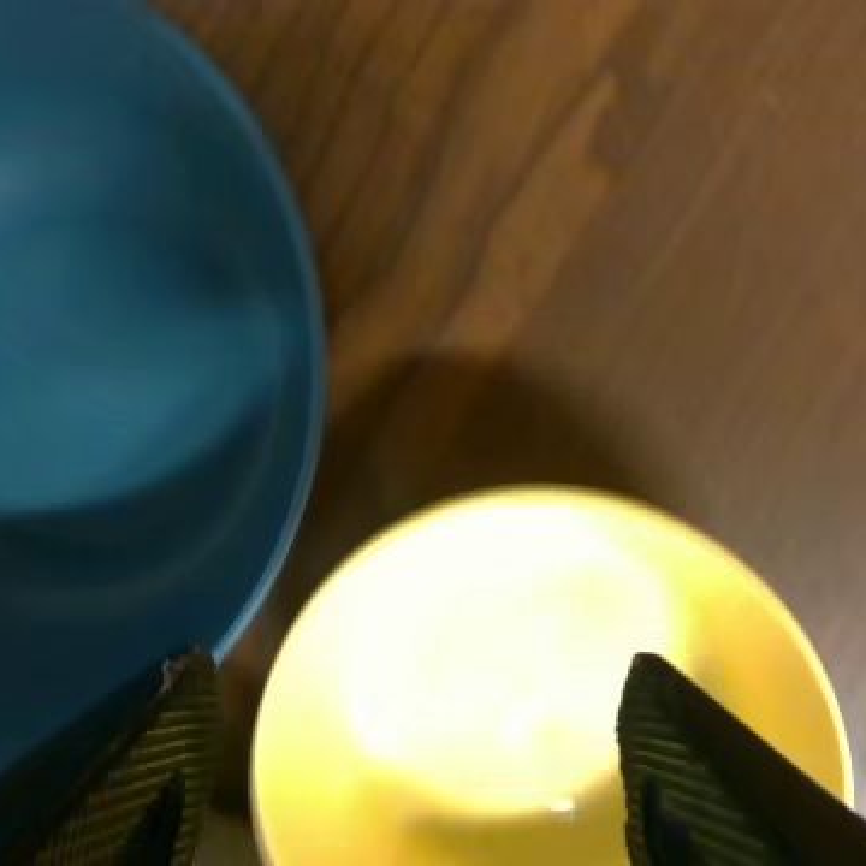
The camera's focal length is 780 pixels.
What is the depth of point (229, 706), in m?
0.210
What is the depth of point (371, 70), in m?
0.202
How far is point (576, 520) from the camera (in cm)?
17.8
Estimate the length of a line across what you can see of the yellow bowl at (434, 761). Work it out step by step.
True size ≈ 11.3 cm
Edges: (271, 679), (821, 671)
Size in pixels = √((821 - 271)² + (679 - 671)²) = 550 px
